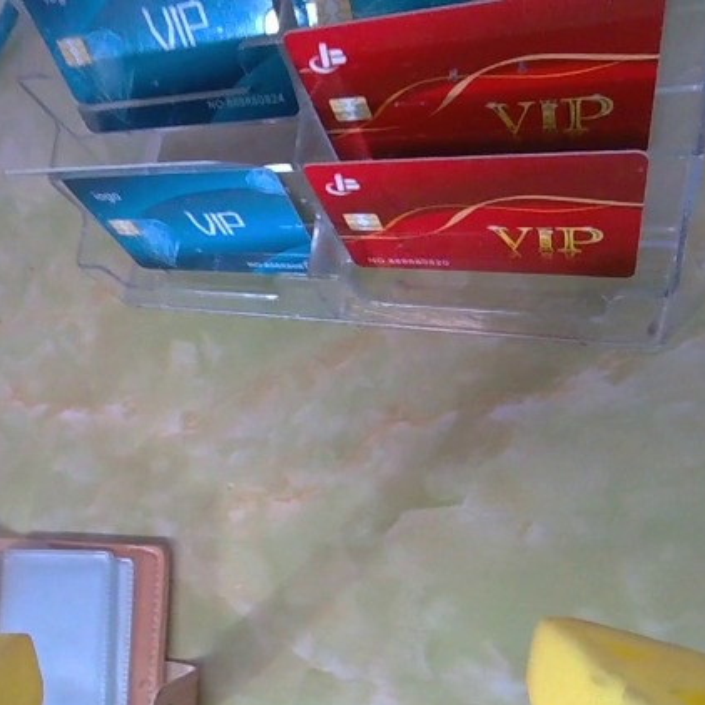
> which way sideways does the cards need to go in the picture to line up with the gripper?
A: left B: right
A
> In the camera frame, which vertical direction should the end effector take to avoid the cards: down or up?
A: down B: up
A
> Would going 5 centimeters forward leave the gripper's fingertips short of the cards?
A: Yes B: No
A
